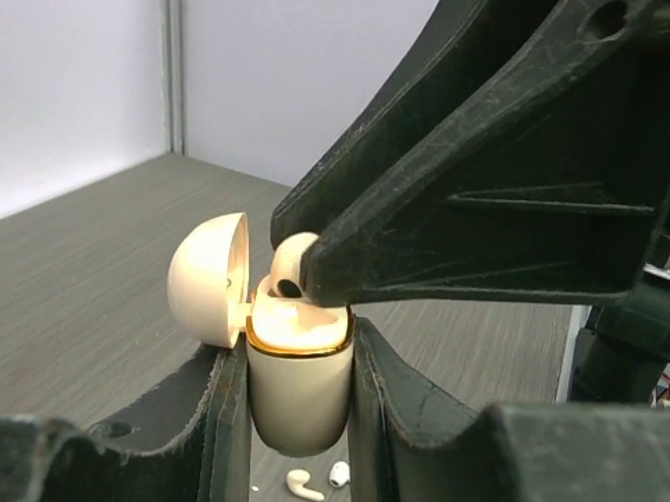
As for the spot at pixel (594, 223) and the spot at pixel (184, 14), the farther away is the spot at pixel (184, 14).
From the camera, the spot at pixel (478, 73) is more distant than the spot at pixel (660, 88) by 1 inch.
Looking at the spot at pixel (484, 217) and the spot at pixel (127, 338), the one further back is the spot at pixel (127, 338).
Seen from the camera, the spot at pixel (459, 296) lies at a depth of 5 inches.
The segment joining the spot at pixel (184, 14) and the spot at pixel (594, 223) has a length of 36 inches.
